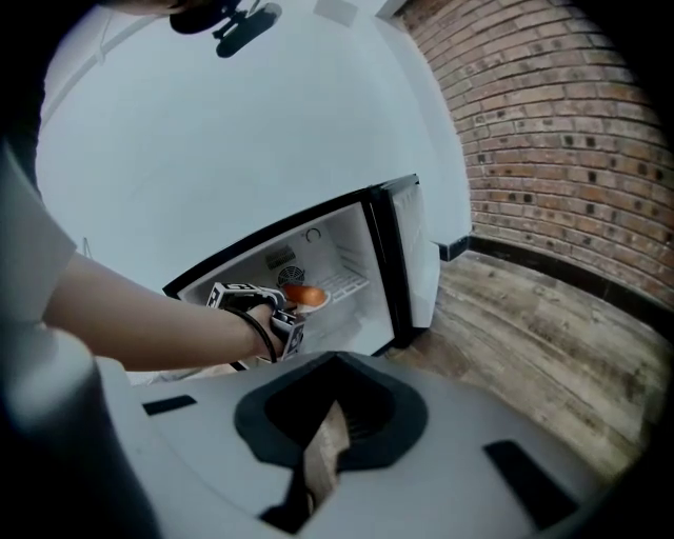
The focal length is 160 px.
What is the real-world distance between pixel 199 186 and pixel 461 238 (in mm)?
1220

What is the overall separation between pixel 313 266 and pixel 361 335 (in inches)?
10.58

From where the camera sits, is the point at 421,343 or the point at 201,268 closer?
the point at 201,268

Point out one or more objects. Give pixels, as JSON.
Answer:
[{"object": "fridge door", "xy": [421, 253]}, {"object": "brick wall", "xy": [569, 138]}, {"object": "plate", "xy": [311, 310]}]

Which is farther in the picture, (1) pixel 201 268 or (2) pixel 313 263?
(2) pixel 313 263

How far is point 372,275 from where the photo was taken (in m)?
0.382

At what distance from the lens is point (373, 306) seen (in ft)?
1.475

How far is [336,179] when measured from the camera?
582 millimetres

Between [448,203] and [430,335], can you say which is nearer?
[430,335]

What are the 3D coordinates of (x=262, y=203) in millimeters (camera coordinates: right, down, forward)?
(-278, -252, 524)

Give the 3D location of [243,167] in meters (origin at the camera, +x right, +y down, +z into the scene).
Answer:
(-0.340, -0.375, 0.460)

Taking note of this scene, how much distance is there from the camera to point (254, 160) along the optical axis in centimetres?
46.3

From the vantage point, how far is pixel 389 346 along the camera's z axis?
478 millimetres

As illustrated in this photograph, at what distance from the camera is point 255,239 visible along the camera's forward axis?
233 mm

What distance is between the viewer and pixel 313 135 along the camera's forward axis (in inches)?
19.51

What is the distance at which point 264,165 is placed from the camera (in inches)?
18.97

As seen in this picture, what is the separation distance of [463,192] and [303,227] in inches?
33.29

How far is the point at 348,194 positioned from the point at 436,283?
515 mm
